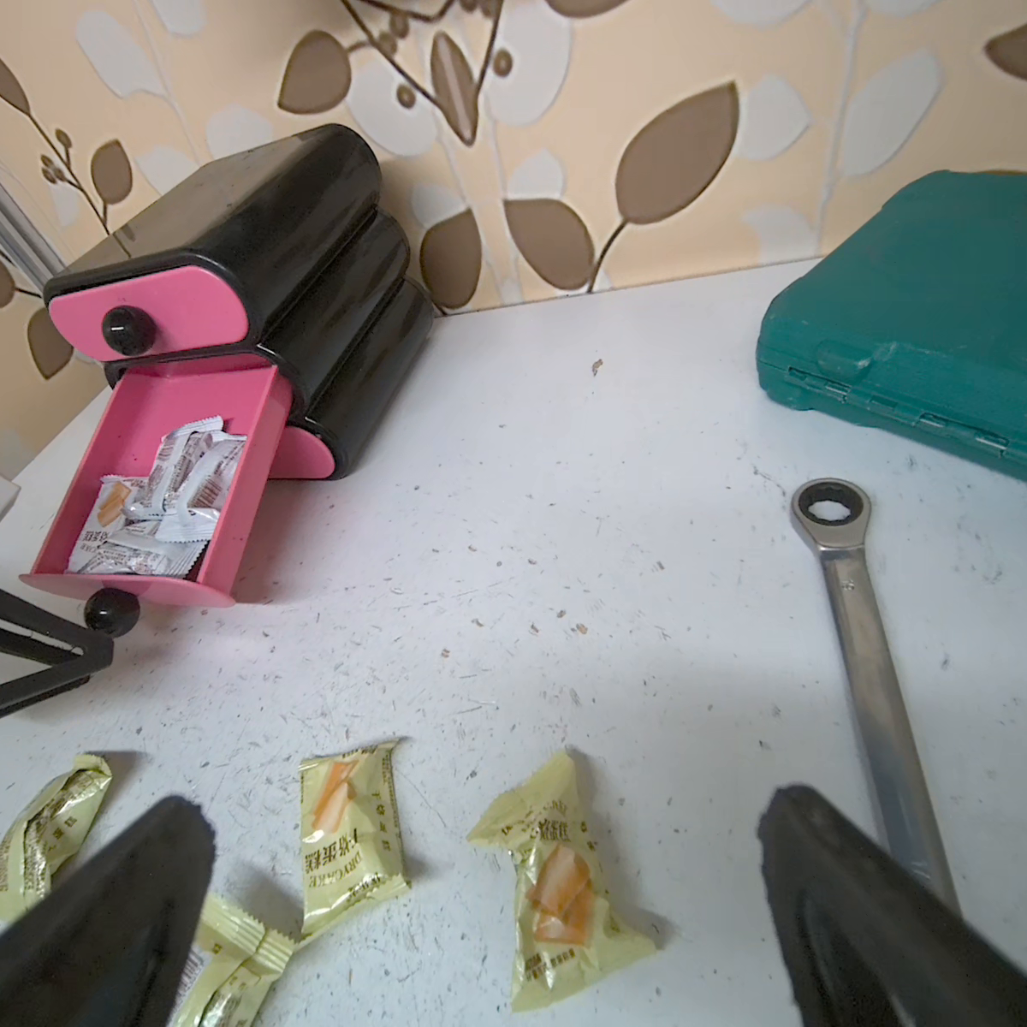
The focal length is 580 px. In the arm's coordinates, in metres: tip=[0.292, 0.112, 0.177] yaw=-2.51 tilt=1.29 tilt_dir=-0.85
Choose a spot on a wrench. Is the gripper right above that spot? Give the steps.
Wrench: pixel (902, 804)
Going straight down, the gripper lands at: (626, 1009)
Error right in the picture ~ 0.114 m
Error up in the picture ~ 0.053 m
Picture right, in the arm's axes = (cos(yaw), sin(yaw)) = (cos(-2.51), sin(-2.51)) = (-0.807, -0.590)
Picture up, in the arm's axes = (-sin(yaw), cos(yaw)) = (0.590, -0.807)
Move = error right * picture right + error up * picture up = 0.114 * (-0.807, -0.590) + 0.053 * (0.590, -0.807) = (-0.061, -0.110) m
Target = tip + move = (0.292, 0.112) + (-0.061, -0.110) = (0.231, 0.002) m
Distance to move = sqrt((-0.061)**2 + (-0.110)**2) = 0.126 m
Lined up (within 0.02 m)? 0.126 >= 0.02, so no
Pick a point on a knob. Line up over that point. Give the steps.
Knob: pixel (127, 326)
Going straight down, the gripper lands at: (626, 1009)
Error right in the picture ~ -0.250 m
Error up in the picture ~ 0.323 m
Picture right, in the arm's axes = (cos(yaw), sin(yaw)) = (cos(-2.51), sin(-2.51)) = (-0.807, -0.590)
Picture up, in the arm's axes = (-sin(yaw), cos(yaw)) = (0.590, -0.807)
Move = error right * picture right + error up * picture up = -0.250 * (-0.807, -0.590) + 0.323 * (0.590, -0.807) = (0.392, -0.113) m
Target = tip + move = (0.292, 0.112) + (0.392, -0.113) = (0.684, -0.001) m
Distance to move = sqrt(0.392**2 + (-0.113)**2) = 0.408 m
Lined up already (within 0.02 m)? 0.408 >= 0.02, so no
